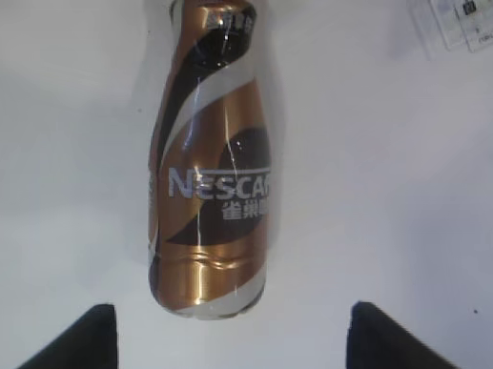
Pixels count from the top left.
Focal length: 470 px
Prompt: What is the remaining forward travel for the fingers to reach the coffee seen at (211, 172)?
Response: Still 0.086 m.

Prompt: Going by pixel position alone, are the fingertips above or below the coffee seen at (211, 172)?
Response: In the camera image, the fingertips are below the coffee seen at (211, 172).

